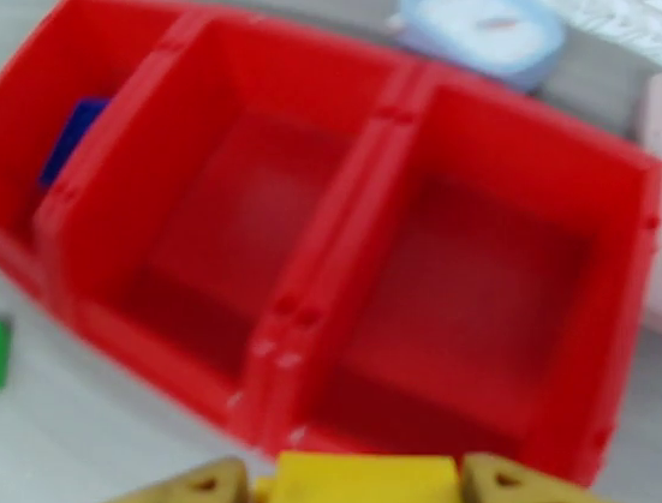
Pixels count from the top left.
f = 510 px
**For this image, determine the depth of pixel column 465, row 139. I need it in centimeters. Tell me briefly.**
Roughly 22.9 centimetres.

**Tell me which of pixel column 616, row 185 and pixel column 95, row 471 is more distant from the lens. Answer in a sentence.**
Pixel column 95, row 471 sits farther back.

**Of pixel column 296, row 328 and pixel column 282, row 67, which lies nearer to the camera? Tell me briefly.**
Closer: pixel column 296, row 328

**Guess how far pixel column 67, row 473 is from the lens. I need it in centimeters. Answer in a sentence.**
It's roughly 23.3 centimetres from the lens.

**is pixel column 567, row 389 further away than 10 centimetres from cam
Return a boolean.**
True

